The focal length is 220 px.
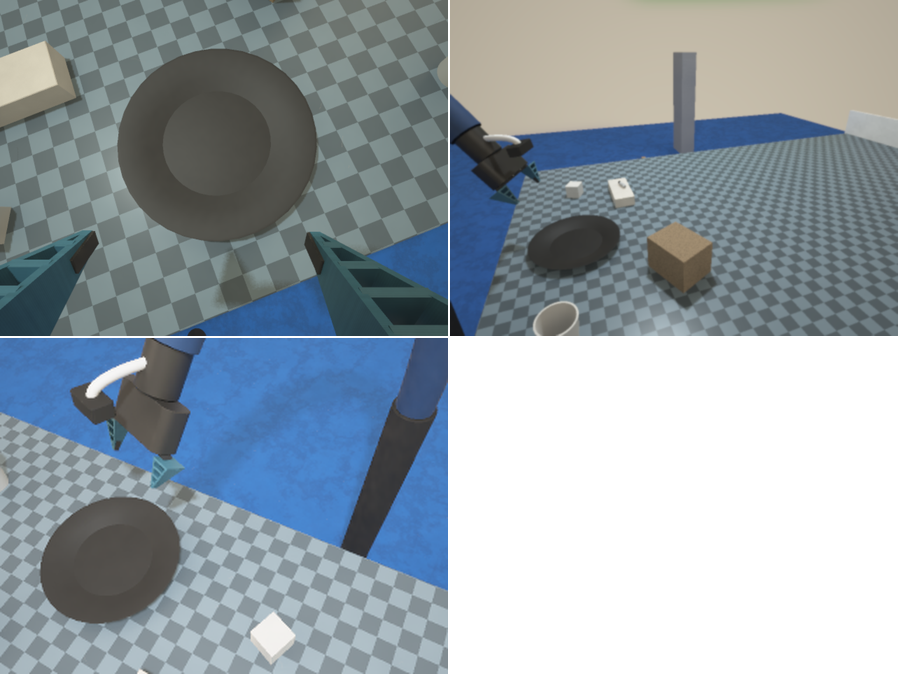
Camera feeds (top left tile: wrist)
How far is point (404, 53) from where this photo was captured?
295 millimetres

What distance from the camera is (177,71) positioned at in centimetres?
28.8

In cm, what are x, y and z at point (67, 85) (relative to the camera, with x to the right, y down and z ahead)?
(-20.9, -11.0, 29.4)

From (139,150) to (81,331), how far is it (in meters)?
0.218

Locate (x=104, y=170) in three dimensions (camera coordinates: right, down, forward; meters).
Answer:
(-0.156, 0.004, 0.285)

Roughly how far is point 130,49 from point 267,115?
8.58 inches

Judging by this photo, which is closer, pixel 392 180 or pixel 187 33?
pixel 392 180

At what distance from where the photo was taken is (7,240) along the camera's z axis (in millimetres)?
275

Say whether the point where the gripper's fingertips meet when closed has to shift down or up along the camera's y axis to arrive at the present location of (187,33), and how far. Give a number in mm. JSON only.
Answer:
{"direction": "up", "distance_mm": 227}

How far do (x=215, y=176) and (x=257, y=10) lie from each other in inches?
9.74

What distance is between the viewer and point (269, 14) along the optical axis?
1.033ft

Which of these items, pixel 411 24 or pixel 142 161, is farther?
pixel 411 24

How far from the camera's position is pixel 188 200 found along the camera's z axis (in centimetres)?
26.5

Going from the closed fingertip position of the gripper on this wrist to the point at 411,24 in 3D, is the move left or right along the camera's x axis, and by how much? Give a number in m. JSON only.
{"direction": "right", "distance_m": 0.268}

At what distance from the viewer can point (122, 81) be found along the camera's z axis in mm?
306

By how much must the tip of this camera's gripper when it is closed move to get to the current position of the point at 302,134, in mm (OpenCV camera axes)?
(106, -74, 159)

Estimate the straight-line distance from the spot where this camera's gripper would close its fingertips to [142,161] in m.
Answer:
0.193

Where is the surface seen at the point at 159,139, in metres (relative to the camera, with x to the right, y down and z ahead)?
(-0.083, -0.037, 0.283)

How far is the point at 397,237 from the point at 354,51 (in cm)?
24.5

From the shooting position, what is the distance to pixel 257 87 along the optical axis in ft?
0.934

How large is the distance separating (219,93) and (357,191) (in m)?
0.213

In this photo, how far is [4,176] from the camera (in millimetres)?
290

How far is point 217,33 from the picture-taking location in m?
0.313

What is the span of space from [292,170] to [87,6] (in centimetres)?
38.5
